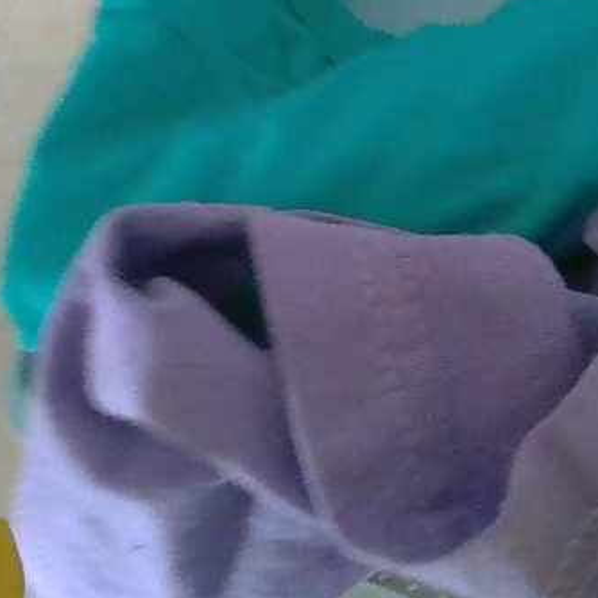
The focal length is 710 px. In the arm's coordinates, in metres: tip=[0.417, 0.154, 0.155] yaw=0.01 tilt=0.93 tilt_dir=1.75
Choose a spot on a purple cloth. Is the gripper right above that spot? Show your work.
Purple cloth: pixel (290, 405)
Going straight down, the gripper lands at: (359, 554)
Gap right in the picture ≈ -0.008 m
Gap up in the picture ≈ 0.019 m
Picture right, in the arm's axes = (cos(yaw), sin(yaw)) = (cos(0.01), sin(0.01)) = (1.000, 0.010)
Picture up, in the arm's axes = (-sin(yaw), cos(yaw)) = (-0.010, 1.000)
Move = gap right × picture right + gap up × picture up = -0.008 × (1.000, 0.010) + 0.019 × (-0.010, 1.000) = (-0.008, 0.019) m
Goal = tip + move = (0.417, 0.154) + (-0.008, 0.019) = (0.409, 0.173) m
Distance to move = √((-0.008)² + 0.019²) = 0.021 m
Lined up (within 0.02 m)? 0.021 ≥ 0.02, so no
